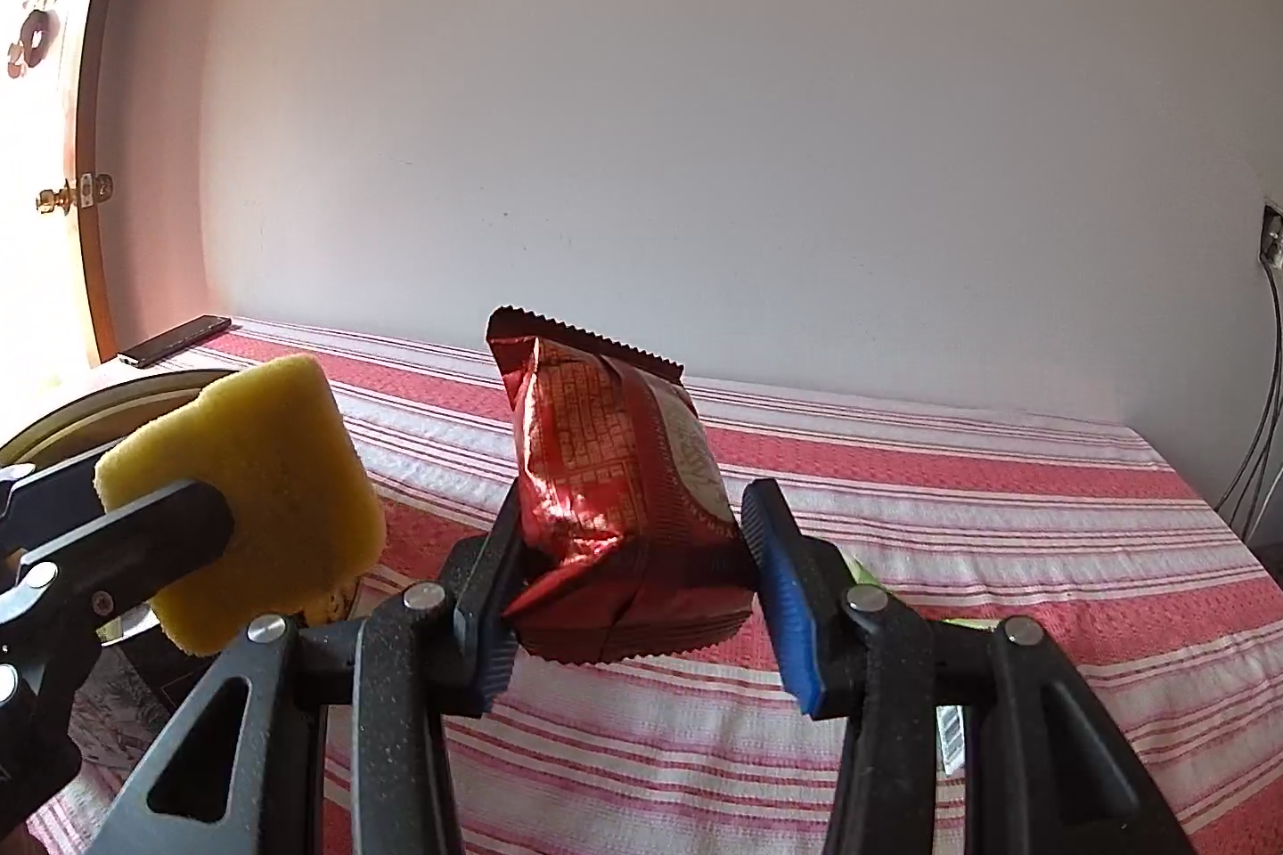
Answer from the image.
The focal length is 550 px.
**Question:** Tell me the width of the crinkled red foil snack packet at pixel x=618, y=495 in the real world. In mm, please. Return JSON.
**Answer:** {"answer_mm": 39}

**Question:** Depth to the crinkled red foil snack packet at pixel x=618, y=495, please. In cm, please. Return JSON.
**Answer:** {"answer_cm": 9.1}

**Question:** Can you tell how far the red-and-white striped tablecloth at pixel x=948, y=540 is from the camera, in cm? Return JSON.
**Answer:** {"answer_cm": 27.8}

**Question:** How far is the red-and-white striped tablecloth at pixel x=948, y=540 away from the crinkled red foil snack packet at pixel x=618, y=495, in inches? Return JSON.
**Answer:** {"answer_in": 11.1}

